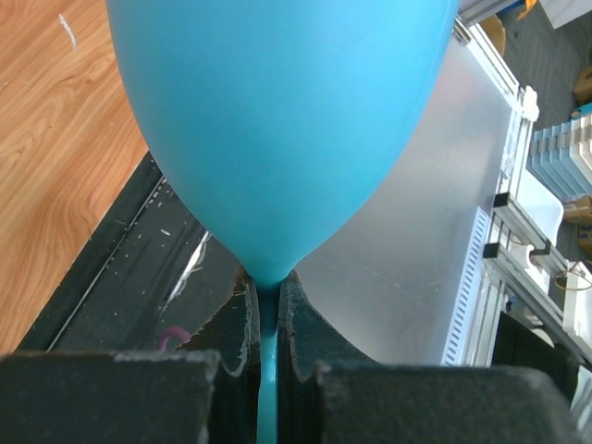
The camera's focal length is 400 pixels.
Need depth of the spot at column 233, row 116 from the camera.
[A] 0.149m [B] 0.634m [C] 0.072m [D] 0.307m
[C] 0.072m
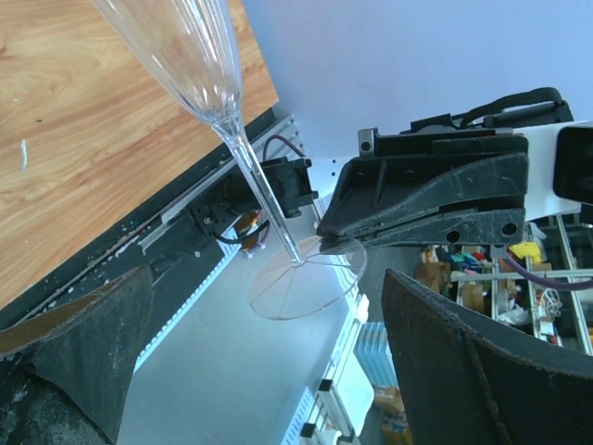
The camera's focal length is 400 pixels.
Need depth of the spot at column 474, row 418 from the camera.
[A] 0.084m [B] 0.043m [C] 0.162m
[A] 0.084m
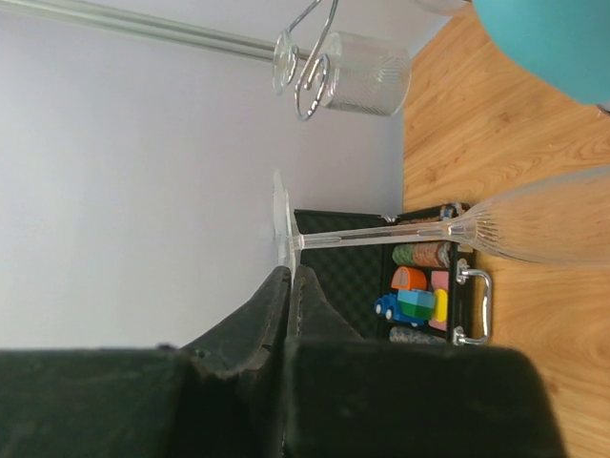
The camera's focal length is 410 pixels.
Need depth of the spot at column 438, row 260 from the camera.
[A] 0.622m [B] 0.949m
[A] 0.622m
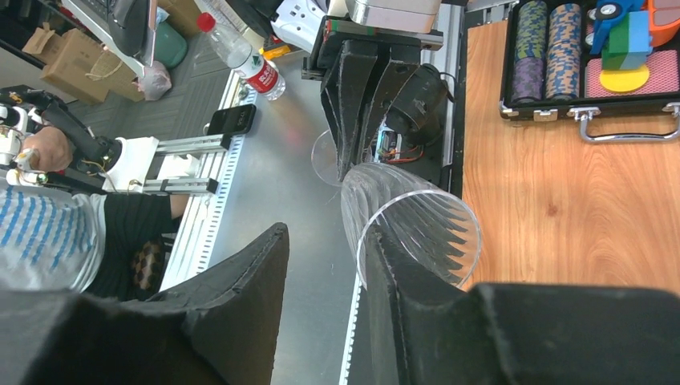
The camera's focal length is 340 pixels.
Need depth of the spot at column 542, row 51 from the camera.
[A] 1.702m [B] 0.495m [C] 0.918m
[B] 0.495m
